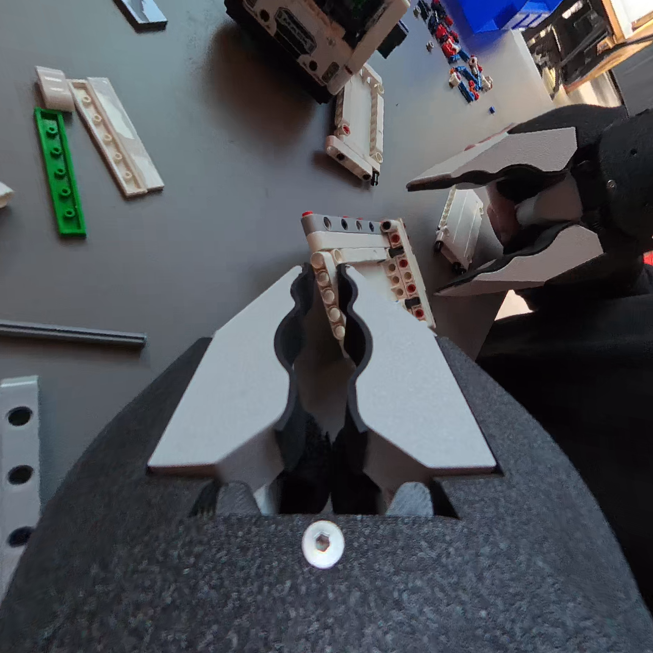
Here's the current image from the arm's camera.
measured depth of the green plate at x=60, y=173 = 12.0 centimeters.
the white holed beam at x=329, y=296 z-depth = 14.8 centimeters.
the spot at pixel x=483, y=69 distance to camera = 40.3 centimeters.
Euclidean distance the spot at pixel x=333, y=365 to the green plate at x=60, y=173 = 13.9 centimeters.
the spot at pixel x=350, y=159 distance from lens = 20.5 centimeters.
